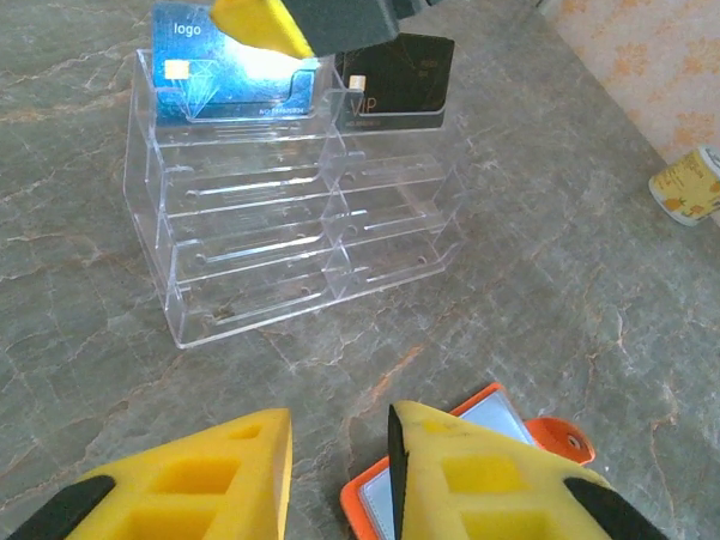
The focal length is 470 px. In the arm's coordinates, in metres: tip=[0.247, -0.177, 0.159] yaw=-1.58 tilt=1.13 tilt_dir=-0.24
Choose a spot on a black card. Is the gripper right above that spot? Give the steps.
Black card: at (394, 79)
Going straight down, the gripper lands at: (196, 515)
Error right in the picture ~ 0.059 m
Error up in the picture ~ 0.219 m
Picture right, in the arm's axes = (cos(yaw), sin(yaw)) = (cos(-1.58), sin(-1.58)) = (-0.009, -1.000)
Picture up, in the arm's axes = (-sin(yaw), cos(yaw)) = (1.000, -0.009)
Move = error right * picture right + error up * picture up = 0.059 * (-0.009, -1.000) + 0.219 * (1.000, -0.009) = (0.218, -0.061) m
New position = tip + move = (0.247, -0.177) + (0.218, -0.061) = (0.465, -0.238) m
Length of the move = sqrt(0.218**2 + (-0.061)**2) = 0.226 m
Lined up (within 0.02 m)? 0.226 >= 0.02, so no
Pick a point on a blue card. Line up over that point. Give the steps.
Blue card: at (227, 79)
Going straight down, the gripper lands at: (196, 515)
Error right in the picture ~ -0.033 m (as if seen from straight overhead; perspective puts the point's pixel right of the landing spot)
Error up in the picture ~ 0.169 m
Picture right, in the arm's axes = (cos(yaw), sin(yaw)) = (cos(-1.58), sin(-1.58)) = (-0.009, -1.000)
Picture up, in the arm's axes = (-sin(yaw), cos(yaw)) = (1.000, -0.009)
Move = error right * picture right + error up * picture up = -0.033 * (-0.009, -1.000) + 0.169 * (1.000, -0.009) = (0.169, 0.031) m
New position = tip + move = (0.247, -0.177) + (0.169, 0.031) = (0.416, -0.146) m
Length of the move = sqrt(0.169**2 + 0.031**2) = 0.172 m
Already lined up (within 0.02 m)? 0.172 >= 0.02, so no
